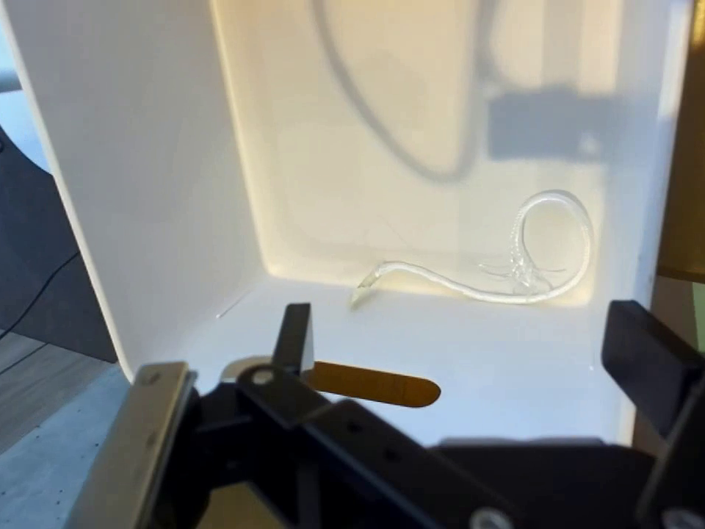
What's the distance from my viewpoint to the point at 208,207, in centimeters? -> 40.3 centimeters
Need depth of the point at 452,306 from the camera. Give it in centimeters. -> 40.2 centimeters
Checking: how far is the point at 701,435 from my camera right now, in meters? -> 0.087 meters
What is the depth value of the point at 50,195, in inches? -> 61.9 inches
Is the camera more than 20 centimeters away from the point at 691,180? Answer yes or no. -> yes
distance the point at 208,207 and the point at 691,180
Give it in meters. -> 0.321 meters
